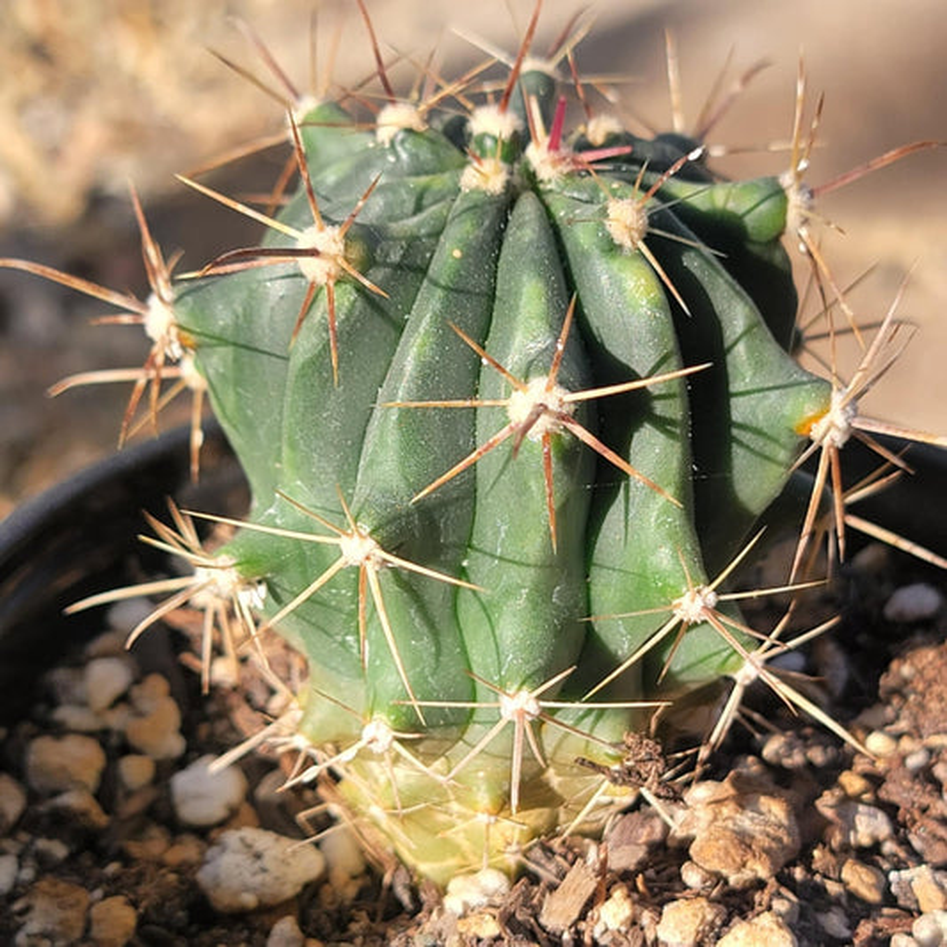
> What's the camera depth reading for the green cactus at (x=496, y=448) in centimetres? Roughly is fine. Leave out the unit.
12
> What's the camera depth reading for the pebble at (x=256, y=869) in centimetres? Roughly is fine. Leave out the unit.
14
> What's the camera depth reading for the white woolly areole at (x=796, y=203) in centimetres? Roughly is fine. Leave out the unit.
12
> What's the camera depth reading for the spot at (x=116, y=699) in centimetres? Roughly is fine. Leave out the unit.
16
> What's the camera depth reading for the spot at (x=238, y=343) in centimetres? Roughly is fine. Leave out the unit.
13
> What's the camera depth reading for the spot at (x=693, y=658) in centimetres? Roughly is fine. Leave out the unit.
13
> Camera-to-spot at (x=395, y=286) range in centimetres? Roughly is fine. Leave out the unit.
12
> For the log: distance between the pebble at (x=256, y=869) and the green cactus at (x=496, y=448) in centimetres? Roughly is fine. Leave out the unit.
5
